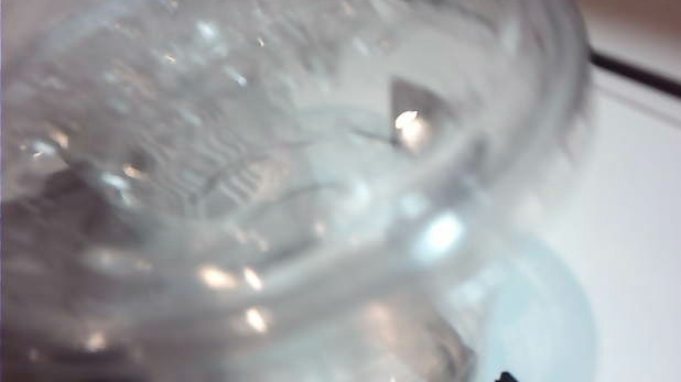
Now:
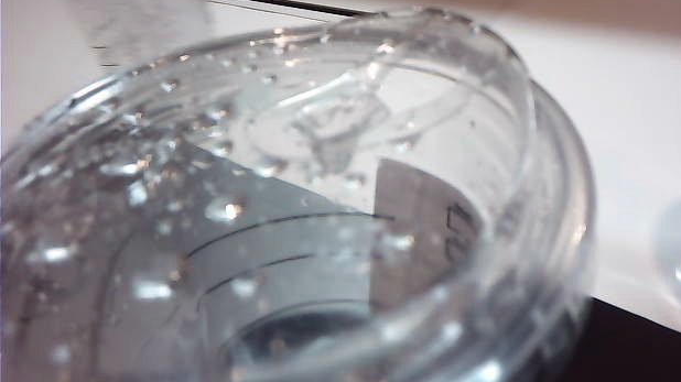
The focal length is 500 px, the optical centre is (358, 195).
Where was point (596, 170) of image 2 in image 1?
out of view
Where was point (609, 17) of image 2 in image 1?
out of view
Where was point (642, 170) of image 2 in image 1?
out of view
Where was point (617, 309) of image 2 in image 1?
out of view
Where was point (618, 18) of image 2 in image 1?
out of view
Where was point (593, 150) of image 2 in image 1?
out of view
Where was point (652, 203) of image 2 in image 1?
out of view
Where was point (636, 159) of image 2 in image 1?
out of view
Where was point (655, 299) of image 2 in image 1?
out of view
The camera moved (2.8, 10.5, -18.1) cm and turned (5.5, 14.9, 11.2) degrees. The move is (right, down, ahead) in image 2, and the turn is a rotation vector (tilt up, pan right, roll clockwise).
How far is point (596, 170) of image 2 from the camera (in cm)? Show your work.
In image 1: out of view, so can't triangulate
Depth by eye ≈ 27.2 cm
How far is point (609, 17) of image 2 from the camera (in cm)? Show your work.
In image 1: out of view, so can't triangulate
Depth by eye ≈ 39.2 cm
